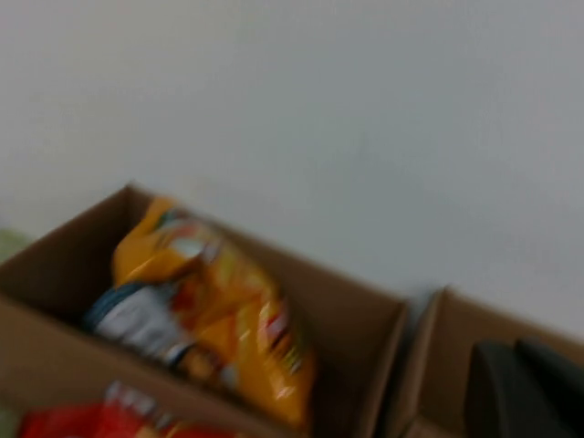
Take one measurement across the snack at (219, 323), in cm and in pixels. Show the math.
Real span ≈ 10.7 cm
Edges: (188, 373), (256, 265)
Apparent span = √((256 - 188)² + (373 - 265)²) = 128 px
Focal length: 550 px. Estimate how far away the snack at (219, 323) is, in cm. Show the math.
Depth = focal length × real span / apparent span = 550 × 10.7 / 128 = 46.0 cm
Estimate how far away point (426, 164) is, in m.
0.459
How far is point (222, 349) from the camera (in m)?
0.428
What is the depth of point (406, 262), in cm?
51.7
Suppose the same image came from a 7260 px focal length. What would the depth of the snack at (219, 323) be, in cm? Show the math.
Depth = focal length × real span / apparent span = 7260 × 10.7 / 128 = 606.9 cm
